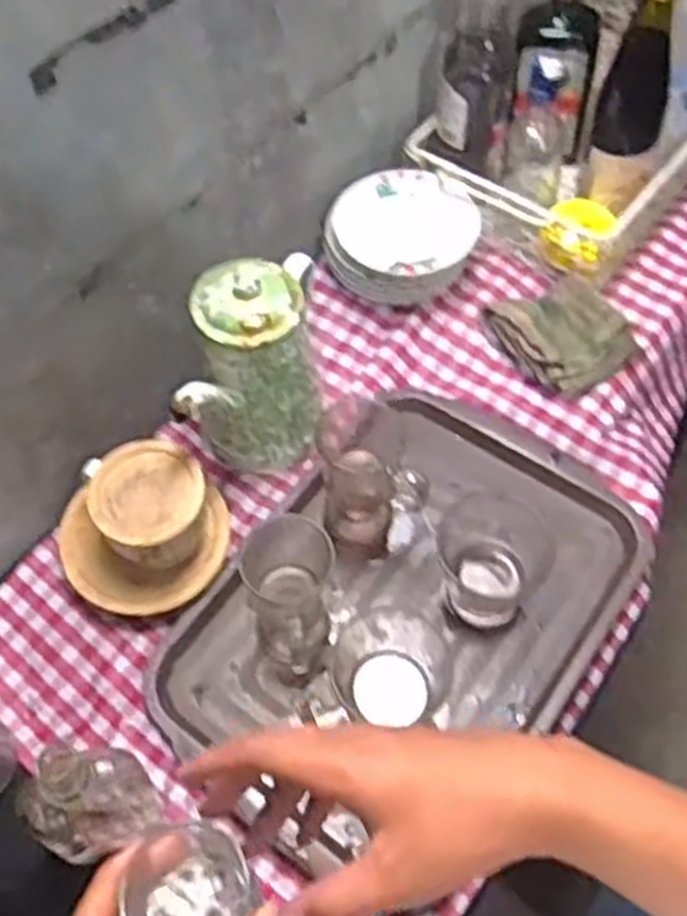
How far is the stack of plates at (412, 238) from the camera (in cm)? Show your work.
Edges: (321, 236), (481, 236)
Actual span ~ 17.2 cm
Span in the image = 481 - 321 = 160 px
Focal length ~ 930 px
Depth = focal length * actual span / span in the image = 930 * 17.2 / 160 = 100.0 cm
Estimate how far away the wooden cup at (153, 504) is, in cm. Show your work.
Edges: (146, 439), (146, 567)
Actual span ~ 11.5 cm
Span in the image = 567 - 439 = 128 px
Depth = focal length * actual span / span in the image = 930 * 11.5 / 128 = 83.6 cm
